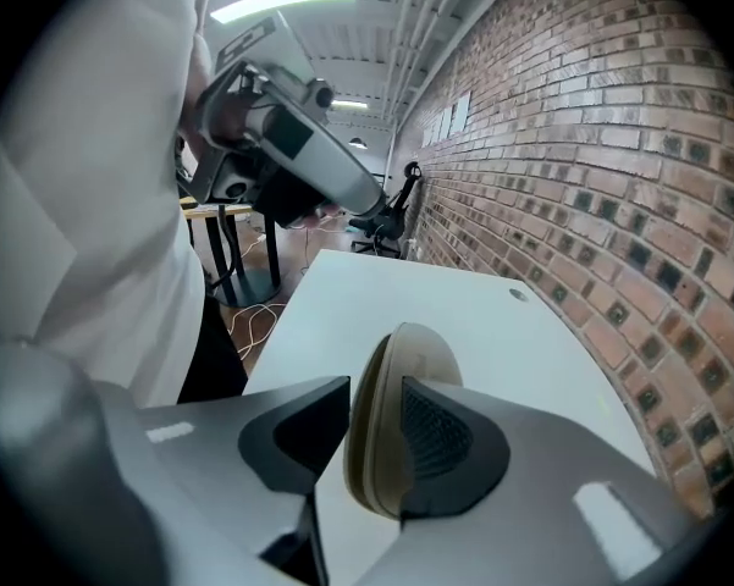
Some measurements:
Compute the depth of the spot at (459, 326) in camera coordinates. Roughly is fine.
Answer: 11 inches.
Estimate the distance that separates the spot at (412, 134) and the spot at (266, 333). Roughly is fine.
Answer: 131 inches.
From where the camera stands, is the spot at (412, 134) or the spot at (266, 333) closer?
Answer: The spot at (266, 333).
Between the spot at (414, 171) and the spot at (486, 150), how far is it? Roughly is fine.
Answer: 45 inches.
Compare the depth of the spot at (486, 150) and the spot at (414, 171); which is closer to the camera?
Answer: The spot at (486, 150).
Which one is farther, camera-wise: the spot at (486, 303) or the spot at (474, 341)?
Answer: The spot at (486, 303).
